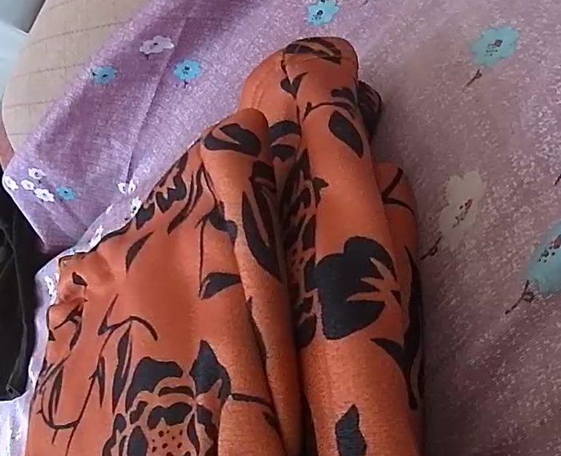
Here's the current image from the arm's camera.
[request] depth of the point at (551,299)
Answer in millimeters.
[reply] About 105 mm
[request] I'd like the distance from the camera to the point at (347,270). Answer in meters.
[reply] About 0.114 m
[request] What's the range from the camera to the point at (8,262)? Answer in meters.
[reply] About 0.609 m
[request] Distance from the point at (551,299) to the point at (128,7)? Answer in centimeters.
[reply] About 39.2 cm
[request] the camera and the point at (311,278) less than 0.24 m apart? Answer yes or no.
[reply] Yes
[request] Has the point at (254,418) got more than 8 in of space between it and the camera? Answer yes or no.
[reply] No
